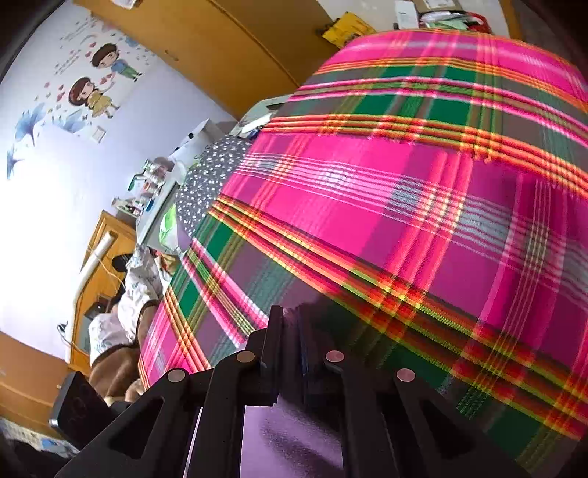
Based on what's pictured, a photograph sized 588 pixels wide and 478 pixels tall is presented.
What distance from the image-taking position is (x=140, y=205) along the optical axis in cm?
111.8

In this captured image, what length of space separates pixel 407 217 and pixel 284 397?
0.14 meters

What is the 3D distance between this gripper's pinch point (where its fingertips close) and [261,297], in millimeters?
48

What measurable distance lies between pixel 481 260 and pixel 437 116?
0.12 m

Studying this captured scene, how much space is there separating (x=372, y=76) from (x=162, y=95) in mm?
1560

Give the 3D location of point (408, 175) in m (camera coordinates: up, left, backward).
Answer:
(0.052, -0.078, -0.132)

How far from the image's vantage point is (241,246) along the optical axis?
20.9 centimetres

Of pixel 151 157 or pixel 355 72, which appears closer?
pixel 355 72

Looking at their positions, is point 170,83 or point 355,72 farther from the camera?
point 170,83

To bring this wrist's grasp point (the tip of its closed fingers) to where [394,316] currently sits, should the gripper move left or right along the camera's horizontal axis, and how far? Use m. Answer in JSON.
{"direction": "right", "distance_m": 0.053}

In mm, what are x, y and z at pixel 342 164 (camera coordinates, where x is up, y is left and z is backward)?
(72, -40, -172)

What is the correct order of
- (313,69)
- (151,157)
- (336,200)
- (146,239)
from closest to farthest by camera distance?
(336,200), (313,69), (146,239), (151,157)

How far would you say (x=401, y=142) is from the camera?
0.473ft

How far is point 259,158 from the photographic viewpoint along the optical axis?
10.12 inches

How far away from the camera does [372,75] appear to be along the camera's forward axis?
0.20m

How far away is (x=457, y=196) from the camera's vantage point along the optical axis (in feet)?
0.35

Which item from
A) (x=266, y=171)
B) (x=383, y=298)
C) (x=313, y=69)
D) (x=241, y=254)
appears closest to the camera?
(x=383, y=298)

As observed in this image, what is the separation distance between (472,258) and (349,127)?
0.15 meters

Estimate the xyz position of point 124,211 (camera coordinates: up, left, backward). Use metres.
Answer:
(0.268, 1.101, -1.168)

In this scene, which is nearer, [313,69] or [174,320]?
[174,320]

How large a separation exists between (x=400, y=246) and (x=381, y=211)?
2.8cm

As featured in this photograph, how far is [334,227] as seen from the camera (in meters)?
0.15

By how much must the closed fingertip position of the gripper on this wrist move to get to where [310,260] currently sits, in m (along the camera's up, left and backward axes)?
(0.031, -0.011, -0.027)

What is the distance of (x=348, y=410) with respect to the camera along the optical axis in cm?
5.3

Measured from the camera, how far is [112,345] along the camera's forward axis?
758 millimetres

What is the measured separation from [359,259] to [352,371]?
7.7 centimetres

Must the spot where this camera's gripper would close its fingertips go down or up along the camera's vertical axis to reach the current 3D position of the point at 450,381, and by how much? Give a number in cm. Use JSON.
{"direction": "down", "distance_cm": 2.6}
